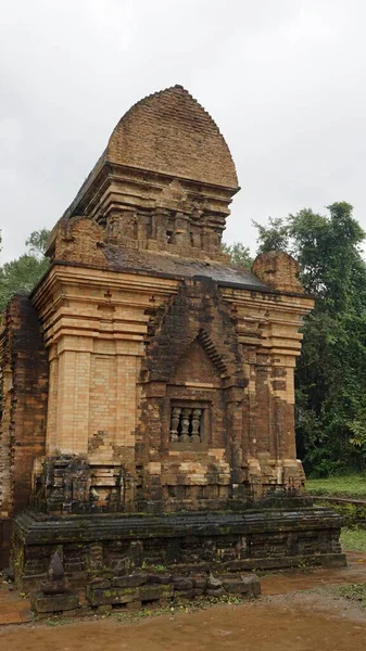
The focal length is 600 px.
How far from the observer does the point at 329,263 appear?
91.8ft

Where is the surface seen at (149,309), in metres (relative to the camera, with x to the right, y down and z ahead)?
(-0.60, -0.28, 10.66)

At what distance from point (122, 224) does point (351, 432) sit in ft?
53.1

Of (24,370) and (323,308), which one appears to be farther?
(323,308)

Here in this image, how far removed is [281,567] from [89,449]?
381cm

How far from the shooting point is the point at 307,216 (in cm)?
2844

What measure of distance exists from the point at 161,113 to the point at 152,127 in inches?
20.2

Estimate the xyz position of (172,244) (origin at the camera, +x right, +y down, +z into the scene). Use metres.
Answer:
(-0.23, -1.68, 12.46)

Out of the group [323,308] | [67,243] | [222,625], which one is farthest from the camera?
[323,308]

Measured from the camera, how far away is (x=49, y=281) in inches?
399

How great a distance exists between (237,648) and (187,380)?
489 cm

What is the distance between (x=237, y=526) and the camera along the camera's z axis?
988cm

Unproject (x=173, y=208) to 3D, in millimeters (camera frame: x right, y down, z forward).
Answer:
(-206, -2455, 12633)

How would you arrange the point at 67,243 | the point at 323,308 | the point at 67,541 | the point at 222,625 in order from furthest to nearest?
the point at 323,308 > the point at 67,243 > the point at 67,541 > the point at 222,625

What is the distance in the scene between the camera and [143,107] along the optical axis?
1309cm

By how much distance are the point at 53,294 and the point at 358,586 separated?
676 cm

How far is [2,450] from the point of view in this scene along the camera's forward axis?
11695 millimetres

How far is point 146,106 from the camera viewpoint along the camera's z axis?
1313 cm

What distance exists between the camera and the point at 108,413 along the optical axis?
32.8ft

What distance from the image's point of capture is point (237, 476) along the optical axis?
10.6m

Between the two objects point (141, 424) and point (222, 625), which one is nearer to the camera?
point (222, 625)

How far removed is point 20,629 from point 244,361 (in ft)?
19.5

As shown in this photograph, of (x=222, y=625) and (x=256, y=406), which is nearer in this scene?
(x=222, y=625)
